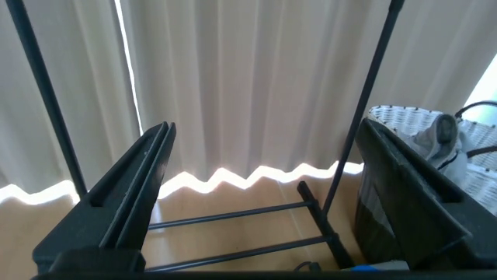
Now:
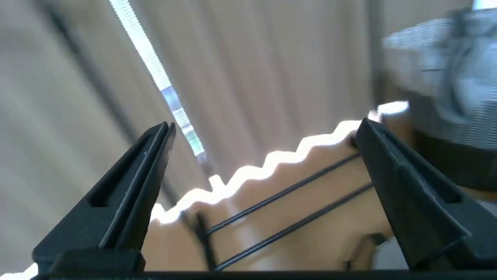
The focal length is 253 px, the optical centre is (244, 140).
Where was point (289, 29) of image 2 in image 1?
[284, 55]
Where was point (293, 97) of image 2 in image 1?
[263, 124]
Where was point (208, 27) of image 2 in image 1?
[200, 17]
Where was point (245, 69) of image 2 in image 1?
[225, 76]
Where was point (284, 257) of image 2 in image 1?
out of view
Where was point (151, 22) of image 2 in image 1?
out of view
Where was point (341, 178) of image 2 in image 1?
[278, 222]
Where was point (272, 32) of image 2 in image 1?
[266, 50]
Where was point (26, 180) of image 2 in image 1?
out of view
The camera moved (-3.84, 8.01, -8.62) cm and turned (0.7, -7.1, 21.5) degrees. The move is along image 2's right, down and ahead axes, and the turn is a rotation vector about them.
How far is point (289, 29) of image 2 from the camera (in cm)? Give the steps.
Same point in image 1: (284, 55)
Lens distortion: small
With the camera's turn undone = (284, 55) rotated by (-0.7, 7.1, -21.5) degrees = (282, 42)
Parallax in y = 42 − 29 = 13 px
Pixels from centre = 42 − 140 = -98 px
Depth = (focal length × move down − pixels from centre × move ahead) / parallax = (253 × 8.01 − (-98) × (-8.62)) / 13 = (2026.53 − 844.76) / 13 = 1181.77 / 13 = 90.9 cm
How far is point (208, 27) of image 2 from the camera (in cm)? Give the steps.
Same point in image 1: (200, 17)
Lens distortion: small
With the camera's turn undone = (200, 17) rotated by (-0.7, 7.1, -21.5) degrees = (191, 42)
Parallax in x = 191 − 208 = -17 px
Pixels from centre = 191 − 244 = -53 px
Depth = (focal length × move right − pixels from centre × move ahead) / parallax = (253 × (-3.84) − (-53) × (-8.62)) / (-17) = (-971.52 − 456.86) / (-17) = -1428.38 / (-17) = 84.0 cm
